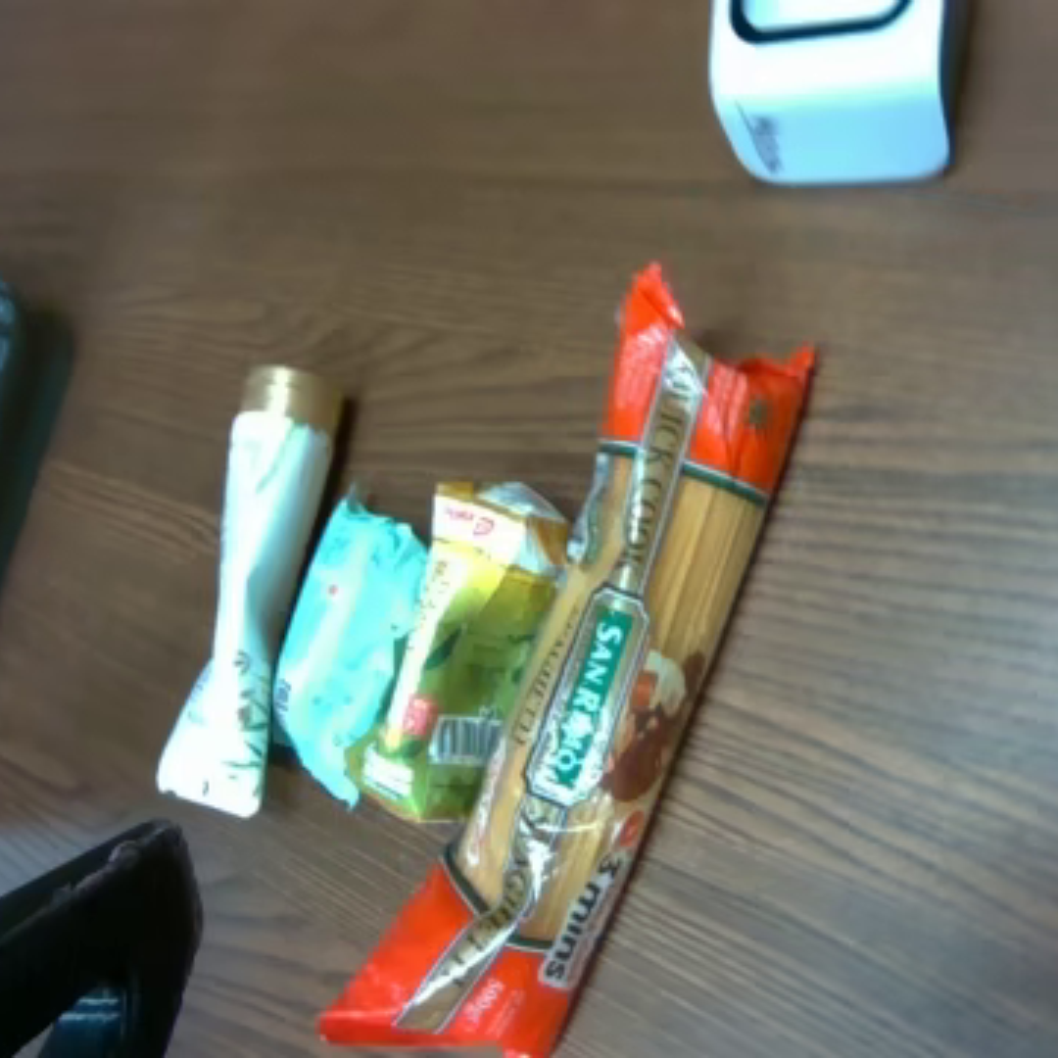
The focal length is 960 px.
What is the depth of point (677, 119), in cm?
44.9
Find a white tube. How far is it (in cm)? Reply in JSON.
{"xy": [280, 430], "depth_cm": 45.7}
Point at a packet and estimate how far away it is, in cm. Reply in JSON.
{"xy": [495, 559], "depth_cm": 37.3}
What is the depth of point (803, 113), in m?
0.364
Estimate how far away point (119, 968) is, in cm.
8.2
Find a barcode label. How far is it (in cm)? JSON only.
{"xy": [462, 733], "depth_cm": 38.3}
